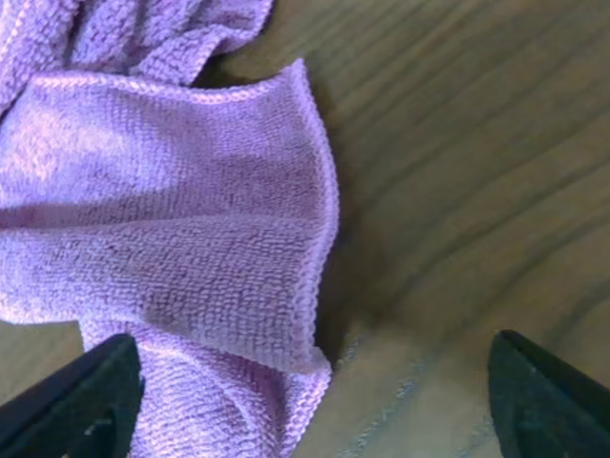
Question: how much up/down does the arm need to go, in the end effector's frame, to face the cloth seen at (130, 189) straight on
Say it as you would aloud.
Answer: sixteen millimetres up

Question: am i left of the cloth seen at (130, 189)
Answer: nope

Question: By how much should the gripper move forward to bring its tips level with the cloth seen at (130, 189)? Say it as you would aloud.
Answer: fifty-five millimetres

